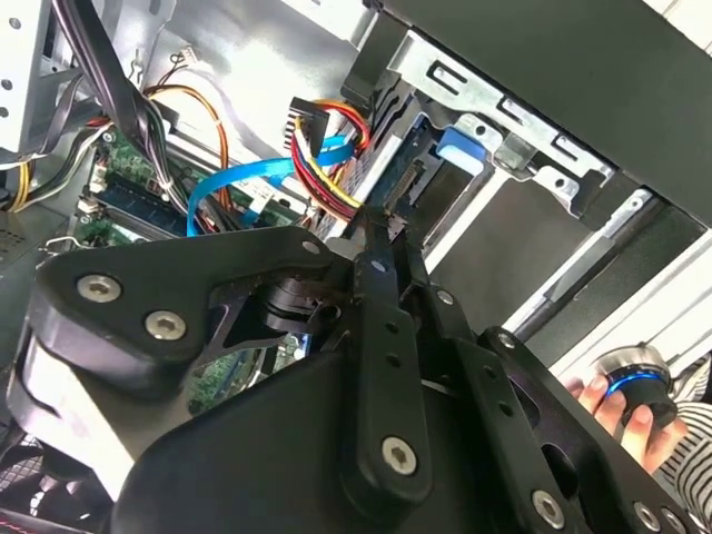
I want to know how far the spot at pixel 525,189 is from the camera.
About 10.0 in from the camera.
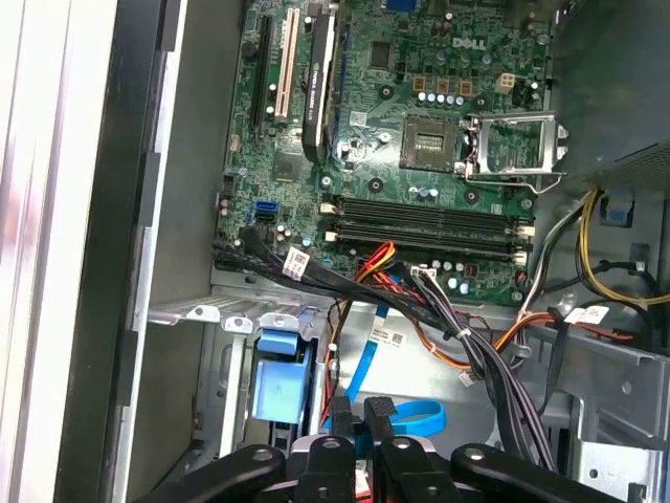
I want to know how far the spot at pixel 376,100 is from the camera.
About 12.9 in from the camera.
